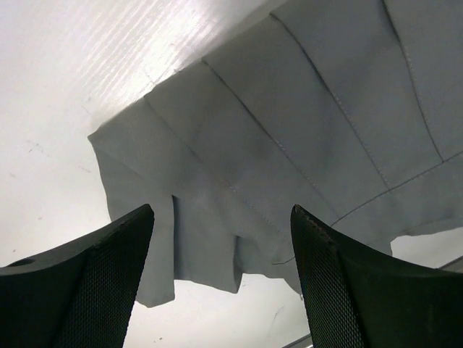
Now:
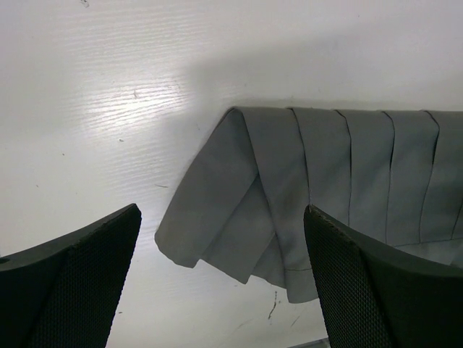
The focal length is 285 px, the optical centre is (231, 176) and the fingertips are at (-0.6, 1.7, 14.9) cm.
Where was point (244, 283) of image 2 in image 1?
[235, 292]
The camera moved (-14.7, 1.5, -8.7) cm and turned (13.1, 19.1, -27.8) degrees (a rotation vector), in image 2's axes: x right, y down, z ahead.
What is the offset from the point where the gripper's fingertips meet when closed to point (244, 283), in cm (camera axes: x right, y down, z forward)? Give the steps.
Match in image 1: (235, 292)
Lens distortion: small
Without the rotation = (235, 292) rotated by (-13.1, -19.1, 27.8) degrees = (46, 350)
Disparity in x = 46 − 244 = -198 px
Pixels from centre = 46 − 231 = -185 px
Depth = (focal length × move right − pixels from centre × move ahead) ÷ disparity = (285 × (-14.7) − (-185) × (-8.7)) ÷ (-198) = (-4189.5 − 1609.5) ÷ (-198) = -5799 ÷ (-198) = 29.3 cm
Right of the camera = (x − centre x) × depth ÷ focal length = (244 − 231) × 29.3 ÷ 285 = 1.3 cm
Down from the camera = (y − centre y) × depth ÷ focal length = (283 − 176) × 29.3 ÷ 285 = 11.0 cm
From the fingertips = (right, down, depth) − fingertips = (1.3, 11.0, 29.3) − (-0.6, 1.7, 14.9) = (1.9, 9.3, 14.4) cm
Between the fingers? no
